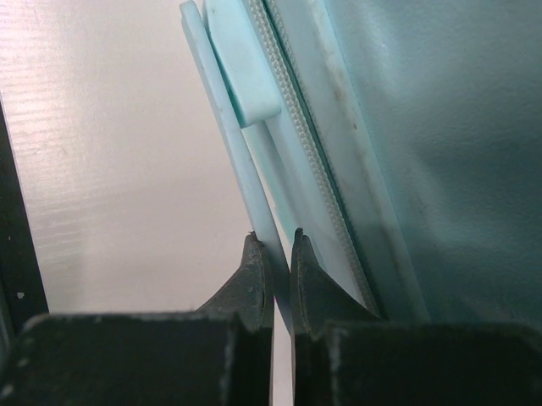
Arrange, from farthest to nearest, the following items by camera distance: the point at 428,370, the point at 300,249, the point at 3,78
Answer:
the point at 3,78, the point at 300,249, the point at 428,370

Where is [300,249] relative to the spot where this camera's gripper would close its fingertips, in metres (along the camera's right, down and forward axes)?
(0.004, -0.002, -0.030)

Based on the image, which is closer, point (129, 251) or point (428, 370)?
point (428, 370)

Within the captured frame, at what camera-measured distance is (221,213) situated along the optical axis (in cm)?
21.9

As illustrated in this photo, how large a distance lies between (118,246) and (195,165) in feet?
0.207

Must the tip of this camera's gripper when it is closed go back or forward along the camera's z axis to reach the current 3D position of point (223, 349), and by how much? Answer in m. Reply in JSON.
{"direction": "back", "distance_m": 0.117}

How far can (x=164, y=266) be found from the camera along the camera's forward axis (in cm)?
21.7

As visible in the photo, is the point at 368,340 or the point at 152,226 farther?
the point at 152,226

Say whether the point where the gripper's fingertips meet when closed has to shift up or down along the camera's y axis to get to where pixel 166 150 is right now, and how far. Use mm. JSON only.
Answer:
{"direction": "up", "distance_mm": 46}

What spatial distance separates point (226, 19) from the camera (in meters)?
0.120

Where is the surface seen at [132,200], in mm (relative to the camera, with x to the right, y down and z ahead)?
(-78, -2, 209)

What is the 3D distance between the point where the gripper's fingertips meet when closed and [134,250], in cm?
10.5

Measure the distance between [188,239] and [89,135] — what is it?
78 millimetres

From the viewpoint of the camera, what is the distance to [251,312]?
0.254ft

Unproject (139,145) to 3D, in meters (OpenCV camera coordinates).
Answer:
(-0.073, -0.032, 0.205)

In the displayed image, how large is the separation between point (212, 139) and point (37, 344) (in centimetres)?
18.7

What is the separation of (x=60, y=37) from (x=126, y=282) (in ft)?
0.445

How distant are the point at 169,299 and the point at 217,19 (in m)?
0.160

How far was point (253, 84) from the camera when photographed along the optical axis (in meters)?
0.122

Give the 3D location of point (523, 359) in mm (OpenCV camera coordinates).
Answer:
(22, 14, 30)

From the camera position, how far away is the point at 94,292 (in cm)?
21.1

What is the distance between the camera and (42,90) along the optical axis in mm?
193

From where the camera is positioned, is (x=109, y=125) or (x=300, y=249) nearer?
(x=300, y=249)

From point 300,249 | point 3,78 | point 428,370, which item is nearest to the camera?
point 428,370

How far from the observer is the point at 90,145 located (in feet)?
0.658

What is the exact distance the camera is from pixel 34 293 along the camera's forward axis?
209mm

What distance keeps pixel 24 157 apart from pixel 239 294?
16.8 centimetres
